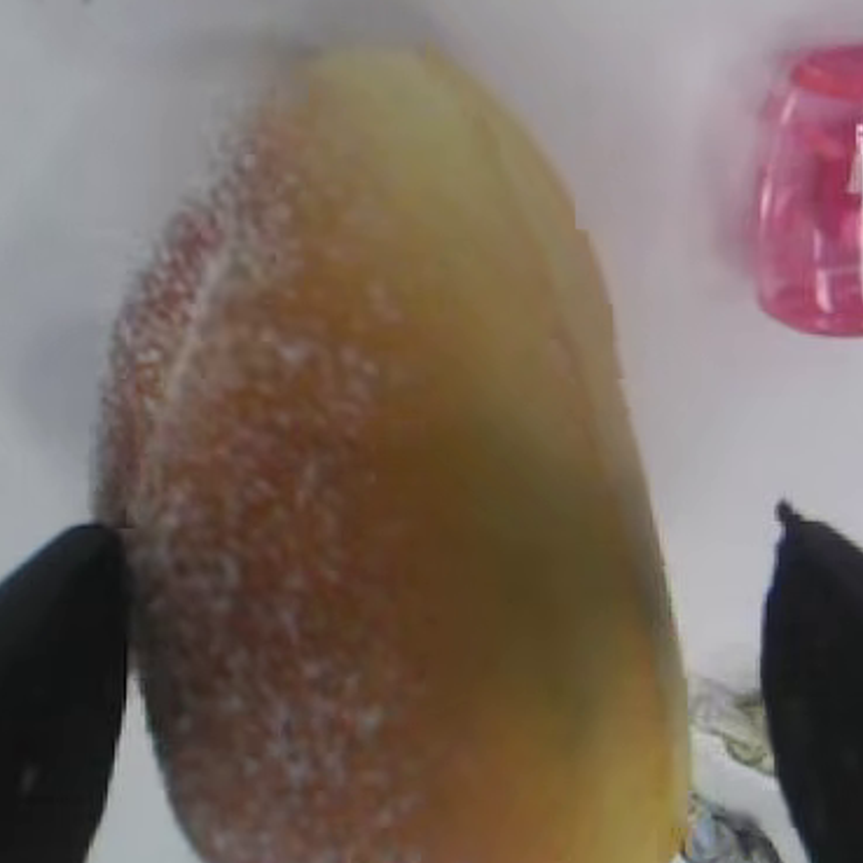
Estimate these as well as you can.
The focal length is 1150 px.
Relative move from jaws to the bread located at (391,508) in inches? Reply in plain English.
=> 0.2 inches to the left, 0.8 inches up and 0.6 inches back to reach the bread located at (391,508).
